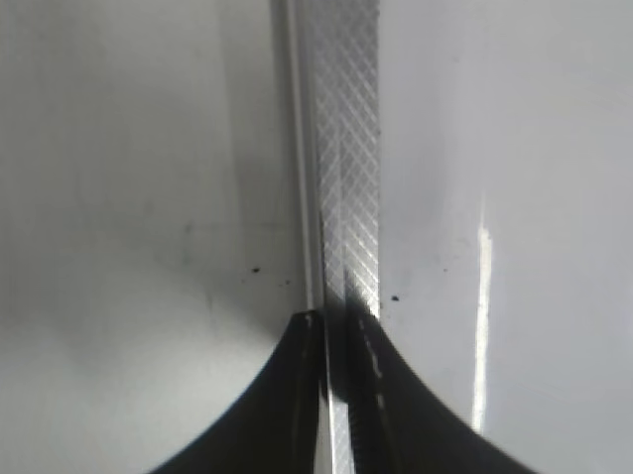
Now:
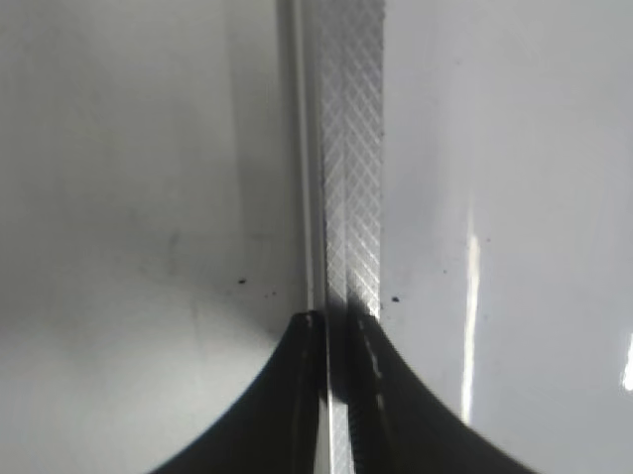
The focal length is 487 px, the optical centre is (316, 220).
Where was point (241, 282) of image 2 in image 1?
[255, 270]
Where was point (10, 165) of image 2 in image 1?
[23, 154]
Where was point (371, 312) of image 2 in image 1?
moved
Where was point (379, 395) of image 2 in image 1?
on the gripper
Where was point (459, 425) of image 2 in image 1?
on the gripper
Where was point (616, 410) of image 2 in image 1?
out of view
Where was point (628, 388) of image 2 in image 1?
out of view
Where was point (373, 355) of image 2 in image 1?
on the gripper
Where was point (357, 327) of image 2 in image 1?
on the gripper
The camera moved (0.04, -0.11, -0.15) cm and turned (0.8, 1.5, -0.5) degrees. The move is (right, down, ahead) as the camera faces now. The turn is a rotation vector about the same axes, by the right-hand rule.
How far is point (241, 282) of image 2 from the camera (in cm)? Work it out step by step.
Match in image 1: (255, 270)
Lens distortion: small
Corrected for the turn = (255, 270) rotated by (-0.8, -1.5, 0.5) degrees = (241, 276)
Disparity in y = 276 − 282 = -6 px, too small to triangulate
Estimated depth ≈ 10.8 cm
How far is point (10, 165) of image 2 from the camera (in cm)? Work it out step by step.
Match in image 1: (23, 154)
Lens distortion: small
Corrected for the turn = (23, 154) rotated by (-0.8, -1.5, 0.5) degrees = (6, 157)
Disparity in y = 157 − 165 = -8 px, too small to triangulate
Estimated depth ≈ 9.1 cm
